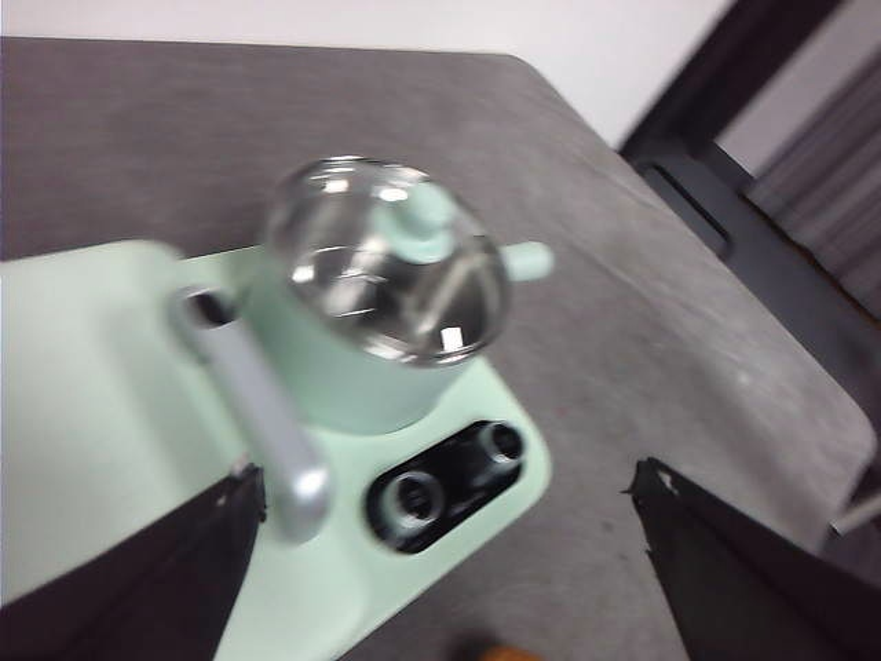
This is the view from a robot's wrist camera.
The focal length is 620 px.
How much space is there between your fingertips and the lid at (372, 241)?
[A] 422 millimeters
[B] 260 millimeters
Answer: [B] 260 millimeters
